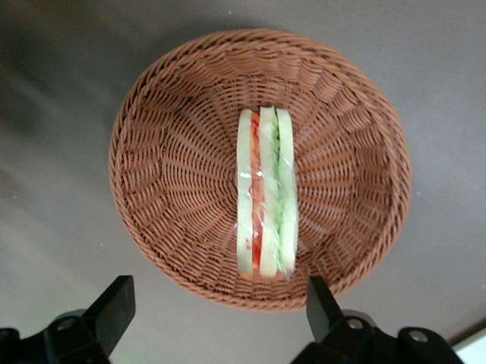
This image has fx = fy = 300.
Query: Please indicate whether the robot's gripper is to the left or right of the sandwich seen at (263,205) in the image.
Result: Left.
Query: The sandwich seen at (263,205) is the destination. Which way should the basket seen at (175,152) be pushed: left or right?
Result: Right.
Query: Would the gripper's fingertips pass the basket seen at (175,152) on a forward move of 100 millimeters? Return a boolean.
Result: False
